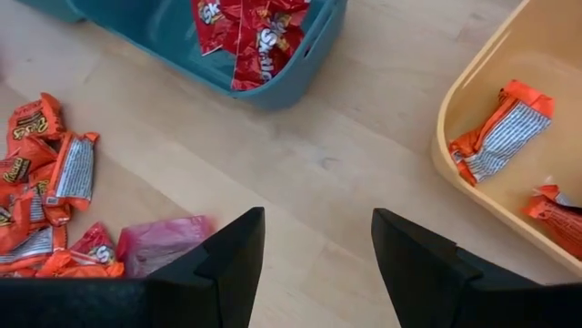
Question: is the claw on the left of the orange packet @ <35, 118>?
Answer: No.

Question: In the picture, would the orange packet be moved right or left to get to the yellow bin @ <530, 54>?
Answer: right

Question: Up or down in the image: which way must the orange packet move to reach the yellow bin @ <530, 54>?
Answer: up

